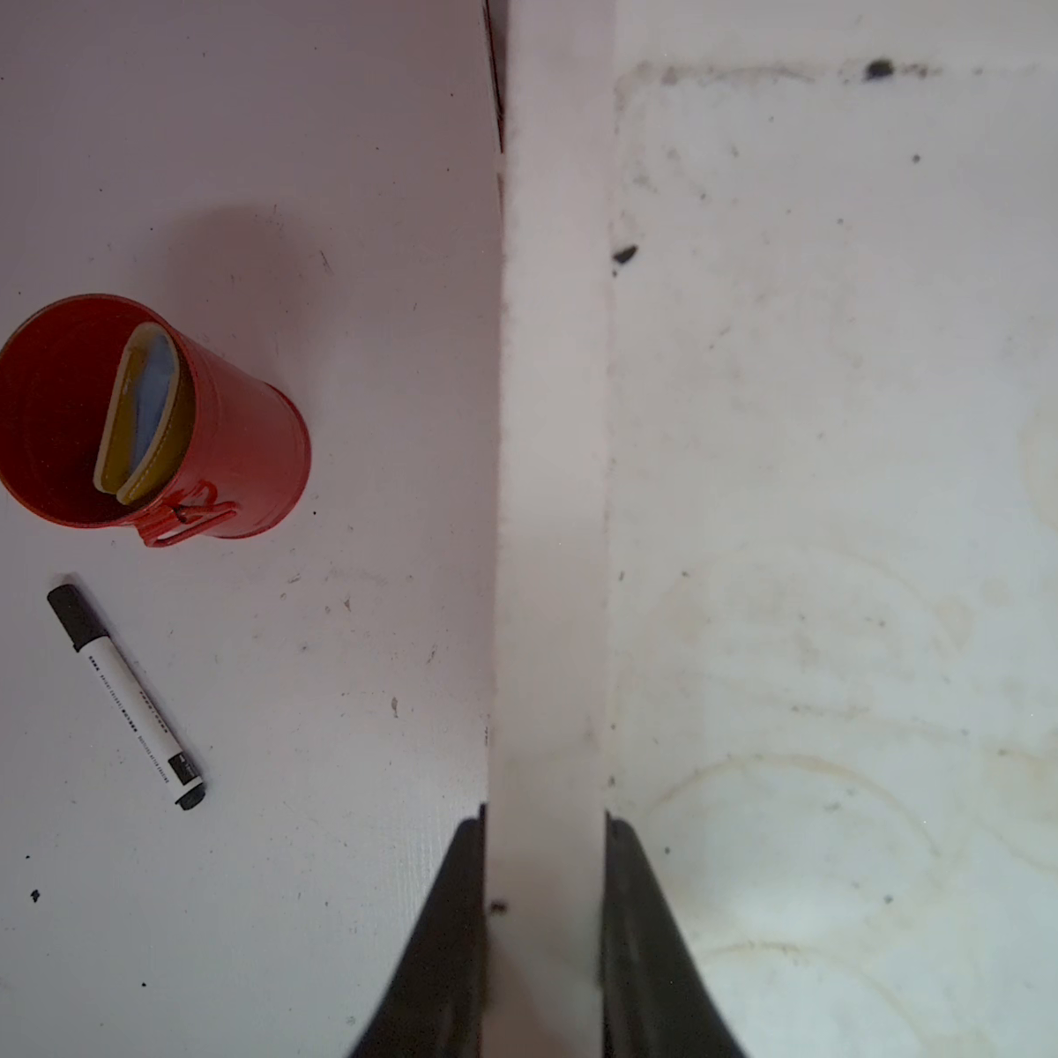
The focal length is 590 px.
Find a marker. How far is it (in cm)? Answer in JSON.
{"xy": [89, 637], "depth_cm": 35.2}
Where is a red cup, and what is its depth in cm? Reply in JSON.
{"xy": [236, 487], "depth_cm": 28.9}
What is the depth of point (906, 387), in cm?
10.5
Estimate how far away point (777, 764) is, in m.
0.10
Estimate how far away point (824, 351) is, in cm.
10.6
